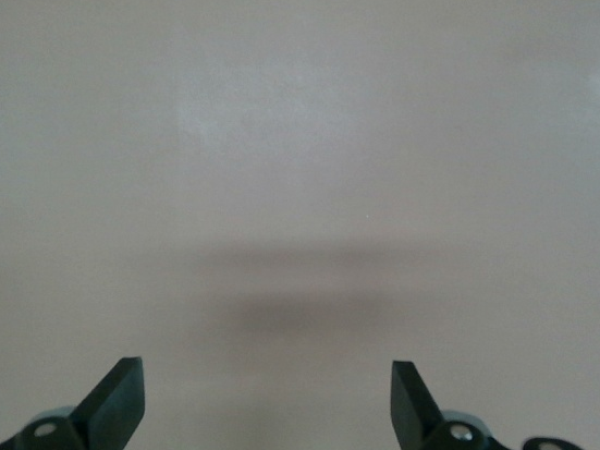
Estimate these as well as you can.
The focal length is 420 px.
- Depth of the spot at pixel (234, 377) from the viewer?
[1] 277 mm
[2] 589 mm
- [2] 589 mm
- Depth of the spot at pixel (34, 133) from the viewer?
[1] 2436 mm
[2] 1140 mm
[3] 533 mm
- [3] 533 mm
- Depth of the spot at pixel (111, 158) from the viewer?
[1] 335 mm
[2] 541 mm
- [2] 541 mm
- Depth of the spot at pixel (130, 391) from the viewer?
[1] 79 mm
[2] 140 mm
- [2] 140 mm
